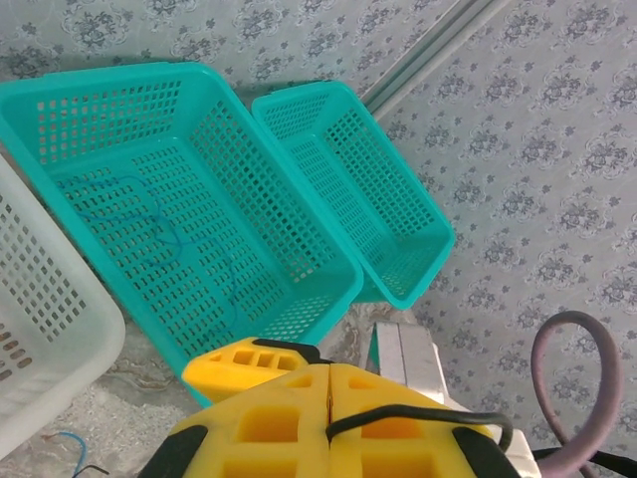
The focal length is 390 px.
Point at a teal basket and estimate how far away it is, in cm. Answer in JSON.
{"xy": [396, 231], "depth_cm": 73.8}
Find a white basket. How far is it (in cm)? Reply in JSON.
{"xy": [61, 321], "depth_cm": 32.4}
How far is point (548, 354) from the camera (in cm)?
60.8
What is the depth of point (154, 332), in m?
0.314
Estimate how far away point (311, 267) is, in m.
0.525
